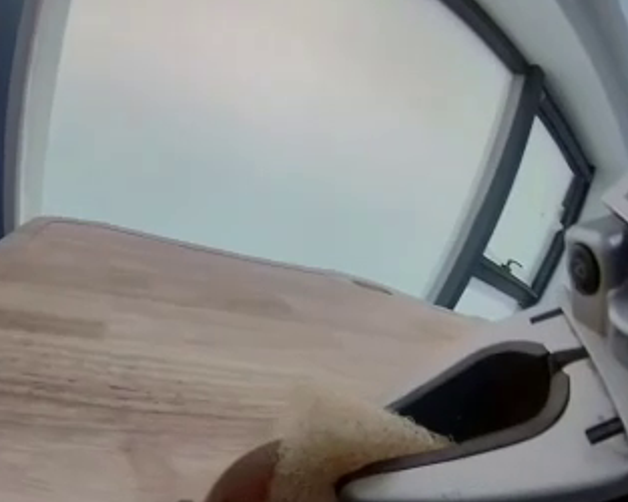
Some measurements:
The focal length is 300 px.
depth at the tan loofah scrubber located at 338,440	99 mm.
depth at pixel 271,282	452 mm.
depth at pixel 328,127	936 mm.
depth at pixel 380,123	1009 mm.
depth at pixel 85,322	180 mm.
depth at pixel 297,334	315 mm.
